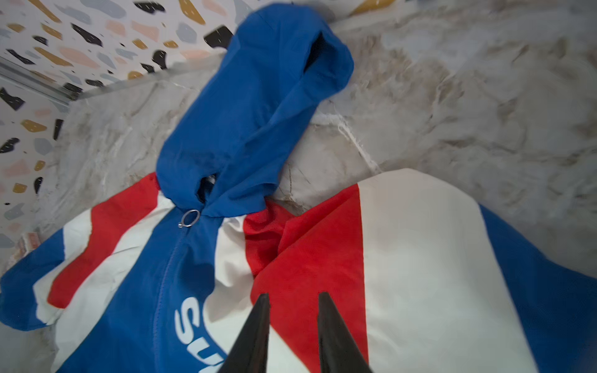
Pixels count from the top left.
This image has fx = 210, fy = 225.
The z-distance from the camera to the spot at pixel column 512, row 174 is 0.164m.
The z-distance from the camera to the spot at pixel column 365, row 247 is 0.160m.
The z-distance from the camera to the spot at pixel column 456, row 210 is 0.149m.
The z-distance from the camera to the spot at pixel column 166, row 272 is 0.227m.
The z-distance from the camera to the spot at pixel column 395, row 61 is 0.223m.
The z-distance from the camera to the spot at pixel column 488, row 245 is 0.136m.
